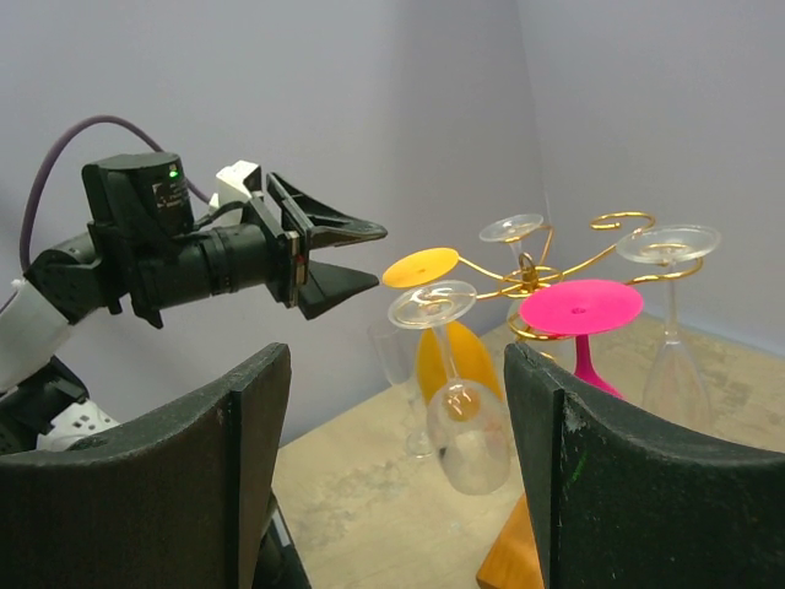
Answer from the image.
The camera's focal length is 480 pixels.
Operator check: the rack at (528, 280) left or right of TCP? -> Right
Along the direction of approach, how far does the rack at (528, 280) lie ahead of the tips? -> About 18.8 cm
